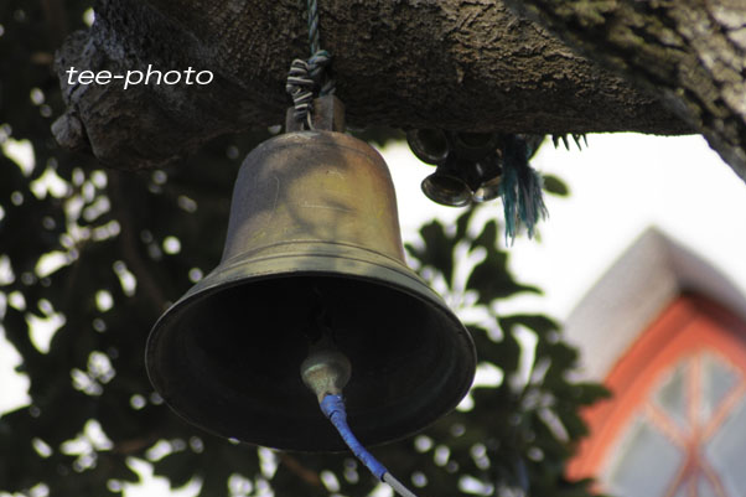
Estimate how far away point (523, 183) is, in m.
6.199
